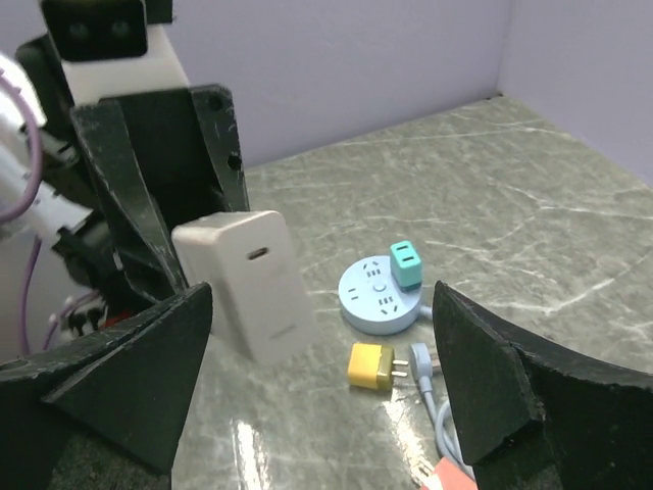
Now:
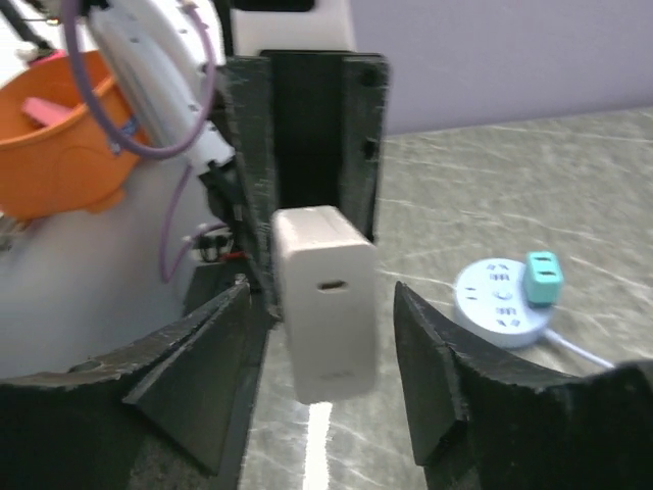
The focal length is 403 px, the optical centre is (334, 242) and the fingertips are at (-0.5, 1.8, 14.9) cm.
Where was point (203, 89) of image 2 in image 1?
[29, 152]
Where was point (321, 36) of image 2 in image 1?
[158, 78]
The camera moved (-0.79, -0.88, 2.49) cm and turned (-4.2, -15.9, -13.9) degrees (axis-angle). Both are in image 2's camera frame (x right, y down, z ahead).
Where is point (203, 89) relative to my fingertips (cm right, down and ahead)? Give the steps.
Match in image 1: (29, 152)
Lens distortion: small
Without the rotation = (29, 152) rotated by (4.2, 15.9, 13.9) degrees = (201, 85)
Disparity in y = 85 - 89 = -4 px, too small to triangulate
Estimated depth: about 33.8 cm
Right of the camera: about -11.1 cm
Down from the camera: about -13.0 cm
Offset = (right, down, depth) - fingertips = (-11.1, -13.0, 33.8) - (-0.5, 1.8, 14.9) = (-10.6, -14.8, 18.9) cm
Between the fingers? no
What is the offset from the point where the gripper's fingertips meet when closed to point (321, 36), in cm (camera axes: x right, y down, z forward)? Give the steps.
Match in image 1: (158, 78)
Lens distortion: too large to triangulate
Estimated depth: about 18.7 cm
Right of the camera = (x - centre x) * depth / focal length = (321 - 334) * 18.7 / 403 = -0.6 cm
Down from the camera = (y - centre y) * depth / focal length = (36 - 242) * 18.7 / 403 = -9.6 cm
Offset = (right, down, depth) - fingertips = (-0.6, -9.6, 18.7) - (-0.5, 1.8, 14.9) = (-0.1, -11.4, 3.8) cm
Between the fingers? no
